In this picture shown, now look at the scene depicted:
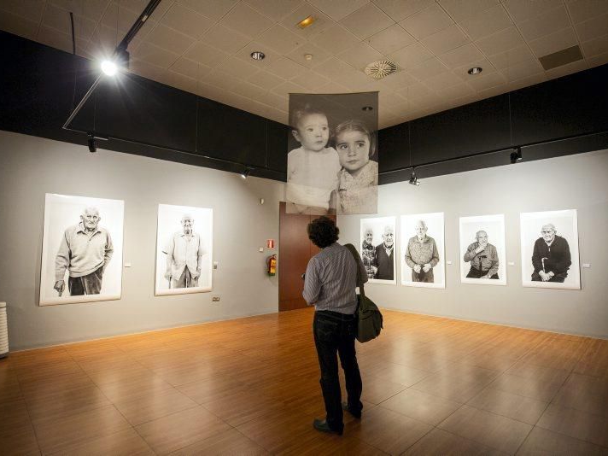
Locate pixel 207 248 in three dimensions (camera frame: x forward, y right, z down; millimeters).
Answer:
(7332, -2085, 455)

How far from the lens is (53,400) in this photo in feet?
11.5

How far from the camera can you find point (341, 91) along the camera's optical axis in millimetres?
6523

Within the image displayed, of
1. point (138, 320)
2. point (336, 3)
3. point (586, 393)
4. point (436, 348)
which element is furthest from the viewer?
point (138, 320)

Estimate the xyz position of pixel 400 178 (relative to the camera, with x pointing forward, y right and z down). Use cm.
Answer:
(847, 250, -129)

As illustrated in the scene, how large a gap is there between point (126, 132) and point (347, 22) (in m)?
4.15

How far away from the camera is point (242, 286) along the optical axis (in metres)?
7.91

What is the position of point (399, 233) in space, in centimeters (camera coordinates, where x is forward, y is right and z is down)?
(865, 253, 14)

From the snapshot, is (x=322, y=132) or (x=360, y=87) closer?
(x=322, y=132)

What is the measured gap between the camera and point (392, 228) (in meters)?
8.77

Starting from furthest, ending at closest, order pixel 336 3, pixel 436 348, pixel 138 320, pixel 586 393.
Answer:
pixel 138 320
pixel 436 348
pixel 336 3
pixel 586 393

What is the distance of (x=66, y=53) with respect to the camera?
5494 millimetres

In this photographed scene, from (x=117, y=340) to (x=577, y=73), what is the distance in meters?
9.27

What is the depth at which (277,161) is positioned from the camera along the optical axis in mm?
8147

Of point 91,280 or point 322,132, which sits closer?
point 322,132

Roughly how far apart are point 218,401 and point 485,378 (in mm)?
3109

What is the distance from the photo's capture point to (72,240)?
5.65 meters

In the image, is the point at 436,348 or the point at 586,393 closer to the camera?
the point at 586,393

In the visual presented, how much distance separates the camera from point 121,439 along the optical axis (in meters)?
2.73

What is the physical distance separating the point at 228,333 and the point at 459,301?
16.8ft

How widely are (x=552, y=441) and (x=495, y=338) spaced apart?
3509 mm

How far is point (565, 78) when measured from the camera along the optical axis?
5753mm

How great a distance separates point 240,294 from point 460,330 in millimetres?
4830
